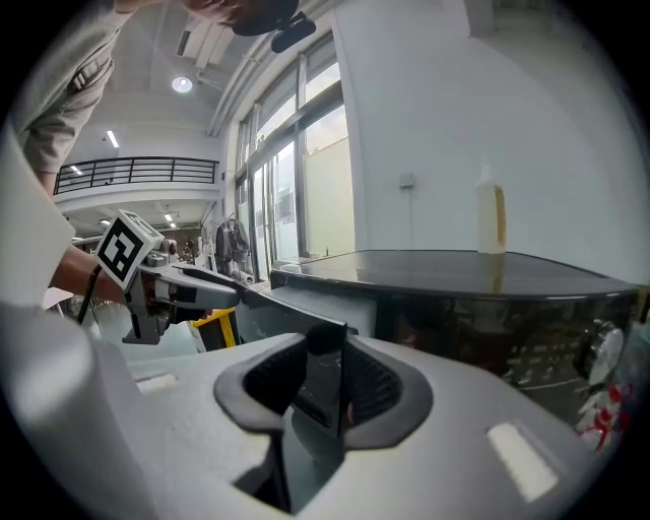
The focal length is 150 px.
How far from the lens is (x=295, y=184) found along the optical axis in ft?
5.942

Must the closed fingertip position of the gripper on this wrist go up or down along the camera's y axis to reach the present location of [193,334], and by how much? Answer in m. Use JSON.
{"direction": "down", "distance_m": 0.394}

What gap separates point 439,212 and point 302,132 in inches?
77.47

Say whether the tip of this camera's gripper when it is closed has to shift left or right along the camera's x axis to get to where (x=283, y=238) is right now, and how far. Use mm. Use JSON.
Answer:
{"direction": "left", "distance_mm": 645}

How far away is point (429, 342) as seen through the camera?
11.4 cm

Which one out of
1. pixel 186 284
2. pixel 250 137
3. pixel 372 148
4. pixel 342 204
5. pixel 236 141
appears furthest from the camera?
pixel 236 141

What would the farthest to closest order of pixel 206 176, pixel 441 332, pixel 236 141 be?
pixel 206 176
pixel 236 141
pixel 441 332

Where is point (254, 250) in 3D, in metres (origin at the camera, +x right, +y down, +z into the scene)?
(-1.458, -0.215, 2.860)

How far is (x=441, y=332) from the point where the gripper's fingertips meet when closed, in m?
0.105

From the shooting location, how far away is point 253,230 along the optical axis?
9.188 ft

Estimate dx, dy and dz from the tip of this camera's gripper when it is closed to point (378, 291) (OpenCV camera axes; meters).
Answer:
(0.056, -0.023, 0.036)

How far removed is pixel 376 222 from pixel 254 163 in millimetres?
2814

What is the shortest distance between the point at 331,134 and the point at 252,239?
2.294m

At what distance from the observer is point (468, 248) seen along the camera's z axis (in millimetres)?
619

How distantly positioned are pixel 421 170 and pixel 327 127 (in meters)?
1.360

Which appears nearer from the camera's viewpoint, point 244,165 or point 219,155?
point 244,165

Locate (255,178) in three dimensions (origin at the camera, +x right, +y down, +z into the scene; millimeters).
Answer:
(-1420, -1626, 2623)

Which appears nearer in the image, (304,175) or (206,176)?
(304,175)

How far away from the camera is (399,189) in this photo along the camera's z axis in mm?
816

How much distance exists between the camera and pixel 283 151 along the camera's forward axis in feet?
6.472

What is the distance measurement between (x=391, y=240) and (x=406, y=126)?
729 mm

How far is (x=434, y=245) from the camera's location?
739mm

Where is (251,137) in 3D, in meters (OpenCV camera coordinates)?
(-1.631, -2.635, 2.538)

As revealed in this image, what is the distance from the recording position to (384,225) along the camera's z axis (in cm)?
91.9

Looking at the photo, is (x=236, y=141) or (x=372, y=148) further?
(x=236, y=141)

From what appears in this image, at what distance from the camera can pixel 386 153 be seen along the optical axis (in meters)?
0.820

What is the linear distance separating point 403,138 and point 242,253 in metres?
2.886
